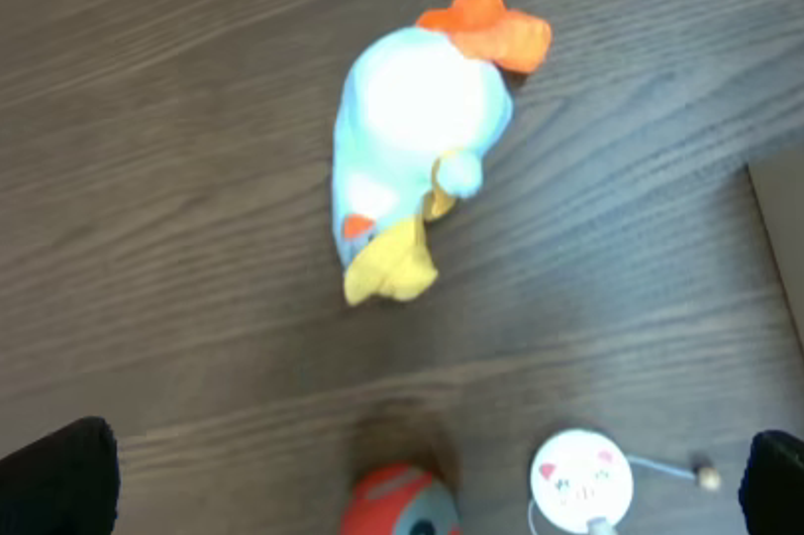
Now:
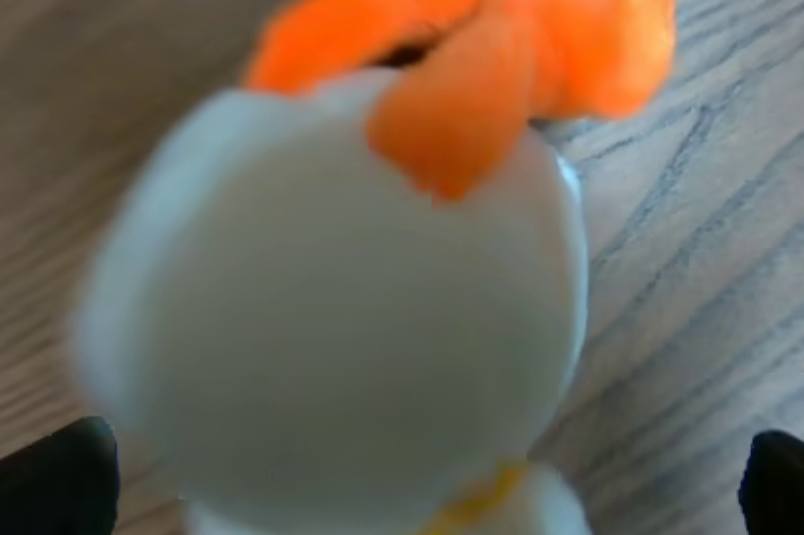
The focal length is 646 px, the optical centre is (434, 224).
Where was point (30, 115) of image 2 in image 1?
[305, 34]
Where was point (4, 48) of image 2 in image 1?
[305, 6]
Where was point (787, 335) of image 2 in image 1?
[588, 197]
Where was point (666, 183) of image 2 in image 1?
[553, 122]
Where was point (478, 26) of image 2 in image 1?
[494, 29]
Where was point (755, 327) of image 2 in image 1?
[576, 190]
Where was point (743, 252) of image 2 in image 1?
[577, 157]
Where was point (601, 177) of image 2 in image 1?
[528, 114]
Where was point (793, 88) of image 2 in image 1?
[608, 97]
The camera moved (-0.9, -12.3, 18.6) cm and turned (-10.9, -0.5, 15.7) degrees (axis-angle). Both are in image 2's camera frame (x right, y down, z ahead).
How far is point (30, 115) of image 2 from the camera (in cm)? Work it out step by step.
Match in image 1: (305, 34)
Lens distortion: small
Without the rotation = (305, 34) rotated by (10.9, 0.5, -15.7) degrees = (234, -61)
Disparity in x = 234 - 30 = 204 px
Pixels from centre = 234 - 434 = -200 px
Depth = (focal length * move right - pixels from centre * move ahead) / disparity = (646 * (-0.9) - (-200) * 18.6) / 204 = (-581.4 - (-3720)) / 204 = 3138.6 / 204 = 15.4 cm
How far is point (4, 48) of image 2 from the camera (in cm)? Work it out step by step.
Match in image 1: (305, 6)
Lens distortion: small
Without the rotation = (305, 6) rotated by (10.9, 0.5, -15.7) degrees = (224, -92)
Disparity in x = 224 - 4 = 220 px
Pixels from centre = 224 - 434 = -210 px
Depth = (focal length * move right - pixels from centre * move ahead) / disparity = (646 * (-0.9) - (-210) * 18.6) / 220 = (-581.4 - (-3906)) / 220 = 3324.6 / 220 = 15.1 cm
